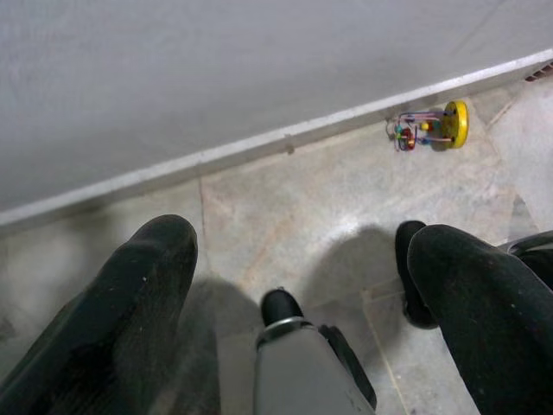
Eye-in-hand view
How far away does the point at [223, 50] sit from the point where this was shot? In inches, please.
12.0

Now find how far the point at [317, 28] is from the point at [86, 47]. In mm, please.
191

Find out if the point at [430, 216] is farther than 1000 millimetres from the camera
No.

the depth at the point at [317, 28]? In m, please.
0.317

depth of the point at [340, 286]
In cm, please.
65.2

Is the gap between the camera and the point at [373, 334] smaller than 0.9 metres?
Yes.

